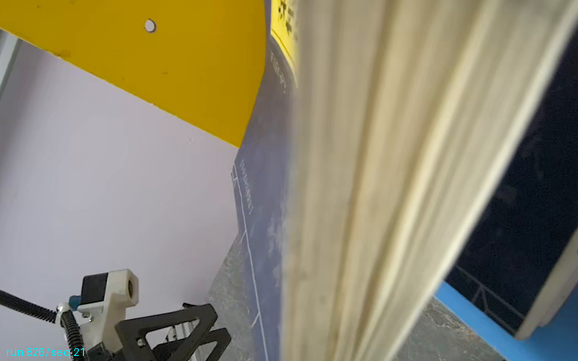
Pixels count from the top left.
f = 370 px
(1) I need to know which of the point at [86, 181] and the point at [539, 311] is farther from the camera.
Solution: The point at [86, 181]
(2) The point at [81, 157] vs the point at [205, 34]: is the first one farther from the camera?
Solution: Yes
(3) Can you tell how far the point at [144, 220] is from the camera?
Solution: 62.7 cm
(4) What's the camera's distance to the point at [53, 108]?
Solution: 52.4 cm
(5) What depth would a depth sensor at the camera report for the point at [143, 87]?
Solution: 21.4 cm
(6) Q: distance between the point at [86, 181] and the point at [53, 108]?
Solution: 10.6 cm
